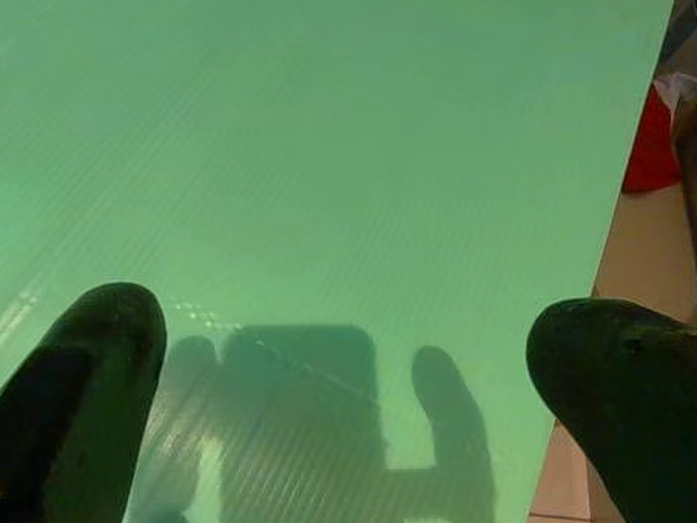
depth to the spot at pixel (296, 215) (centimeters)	23.7
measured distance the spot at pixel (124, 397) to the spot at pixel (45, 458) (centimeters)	2.1
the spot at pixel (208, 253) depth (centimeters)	22.1
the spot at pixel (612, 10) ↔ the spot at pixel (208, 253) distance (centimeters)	25.6
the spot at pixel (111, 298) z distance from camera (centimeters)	9.4
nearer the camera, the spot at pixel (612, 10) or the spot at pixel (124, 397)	spot at pixel (124, 397)
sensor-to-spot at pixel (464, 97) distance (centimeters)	28.6
